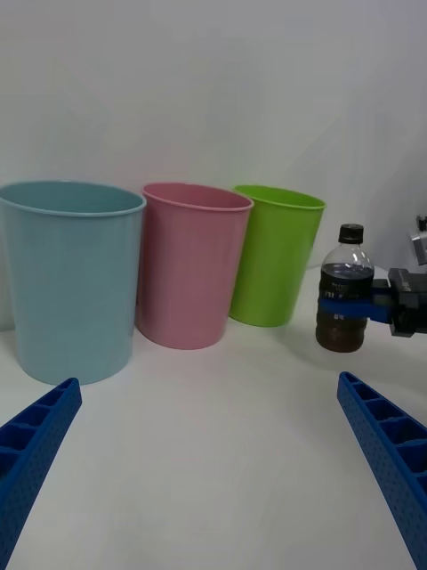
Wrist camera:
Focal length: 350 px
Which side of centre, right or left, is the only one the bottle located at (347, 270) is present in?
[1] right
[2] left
[1]
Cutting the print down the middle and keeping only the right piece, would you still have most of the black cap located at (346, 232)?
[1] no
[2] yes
[2]
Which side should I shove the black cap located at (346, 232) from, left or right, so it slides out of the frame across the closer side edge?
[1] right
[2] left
[2]
